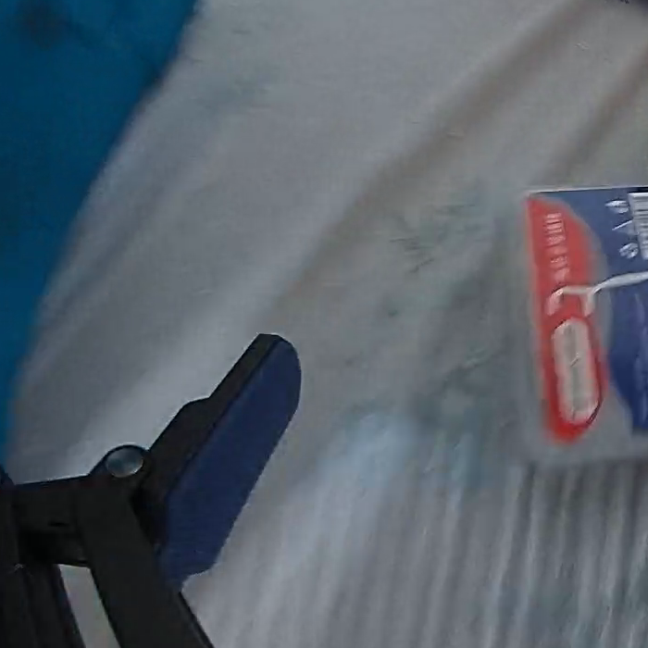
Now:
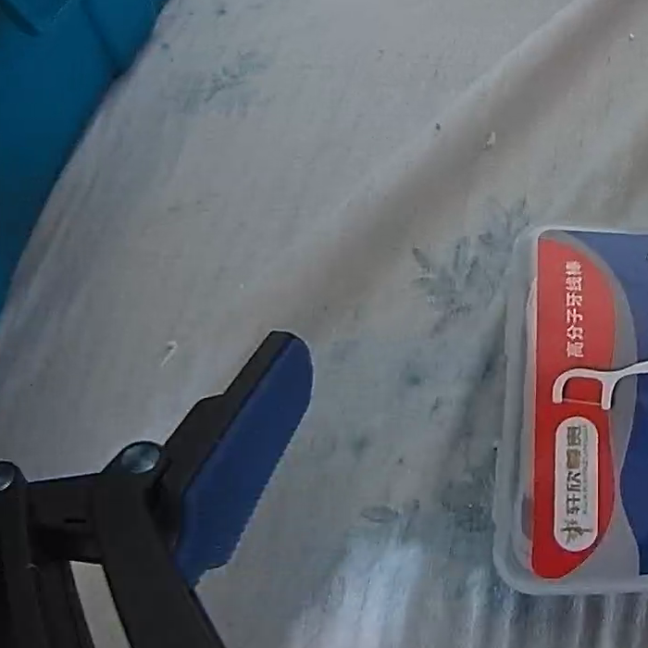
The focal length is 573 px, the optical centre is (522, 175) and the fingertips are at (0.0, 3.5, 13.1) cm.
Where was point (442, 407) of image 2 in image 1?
[418, 330]
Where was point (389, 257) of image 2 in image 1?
[372, 223]
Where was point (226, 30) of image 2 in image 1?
[240, 45]
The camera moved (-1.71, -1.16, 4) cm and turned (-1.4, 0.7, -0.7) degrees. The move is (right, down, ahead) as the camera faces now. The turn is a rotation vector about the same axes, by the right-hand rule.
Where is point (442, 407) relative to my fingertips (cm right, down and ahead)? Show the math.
Match in image 1: (418, 330)
Lens distortion: too large to triangulate
Depth: about 12.9 cm
Right of the camera: about -1.9 cm
Down from the camera: about 5.6 cm
Offset = (right, down, depth) - fingertips = (-1.9, 5.6, 12.9) - (0.0, 3.5, 13.1) = (-1.9, 2.1, -0.2) cm
Is that point where the fingertips would close? no
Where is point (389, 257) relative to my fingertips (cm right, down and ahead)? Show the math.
Match in image 1: (372, 223)
Lens distortion: small
Without the rotation = (372, 223) rotated by (1.4, -0.7, 0.7) degrees = (364, 207)
Disparity in y = 207 - 257 = -50 px
Pixels from centre = 207 - 175 = 32 px
Depth = (focal length * move down - pixels from centre * move ahead) / disparity = (573 * (-1.16) - 32 * 4) / (-50) = (-664.68 - 128) / (-50) = -792.68 / (-50) = 15.9 cm
Right of the camera = (x - centre x) * depth / focal length = (389 - 522) * 15.9 / 573 = -3.7 cm
Down from the camera = (y - centre y) * depth / focal length = (257 - 175) * 15.9 / 573 = 2.3 cm
Offset = (right, down, depth) - fingertips = (-3.7, 2.3, 15.9) - (0.0, 3.5, 13.1) = (-3.7, -1.2, 2.8) cm
Is that point where the fingertips would close? no
